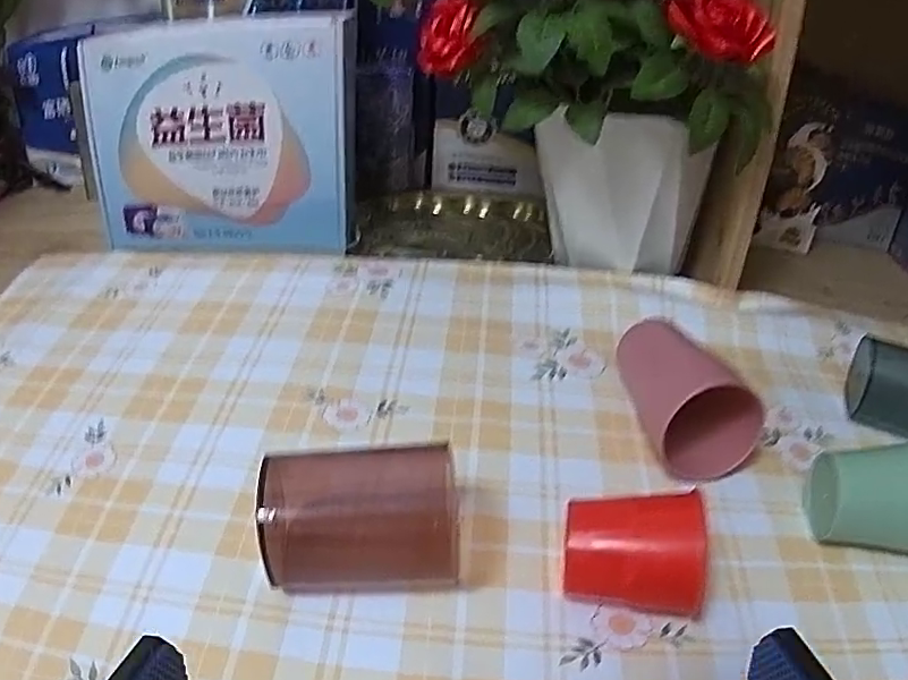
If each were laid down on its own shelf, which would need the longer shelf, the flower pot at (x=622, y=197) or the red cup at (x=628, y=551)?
The flower pot.
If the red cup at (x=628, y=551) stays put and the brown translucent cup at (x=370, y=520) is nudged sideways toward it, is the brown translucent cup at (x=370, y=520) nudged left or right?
Right.
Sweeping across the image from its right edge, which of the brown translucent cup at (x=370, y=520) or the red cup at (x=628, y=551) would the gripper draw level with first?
The red cup.
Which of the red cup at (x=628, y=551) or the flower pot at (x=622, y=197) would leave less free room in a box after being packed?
The flower pot.
